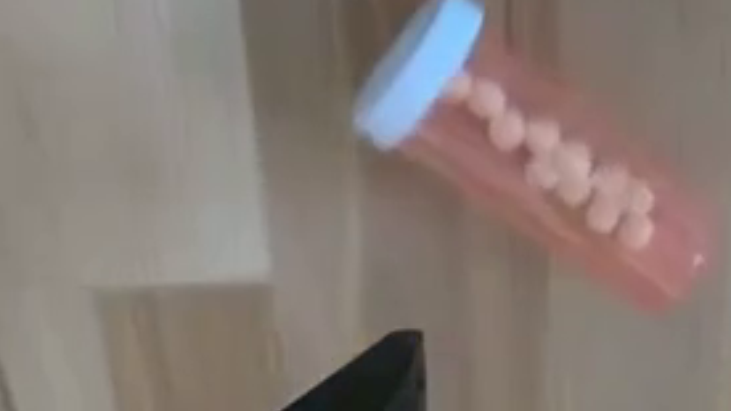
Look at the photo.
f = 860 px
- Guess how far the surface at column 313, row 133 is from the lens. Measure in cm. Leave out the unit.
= 15.8
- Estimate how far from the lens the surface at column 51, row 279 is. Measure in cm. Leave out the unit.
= 17.0
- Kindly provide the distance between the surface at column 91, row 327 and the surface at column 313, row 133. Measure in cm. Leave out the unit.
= 5.7
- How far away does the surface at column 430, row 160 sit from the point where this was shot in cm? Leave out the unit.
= 15.8
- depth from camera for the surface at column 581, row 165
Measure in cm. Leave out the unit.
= 15.7
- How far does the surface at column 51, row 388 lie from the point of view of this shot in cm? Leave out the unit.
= 17.7
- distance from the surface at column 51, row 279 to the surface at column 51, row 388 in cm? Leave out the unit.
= 2.3
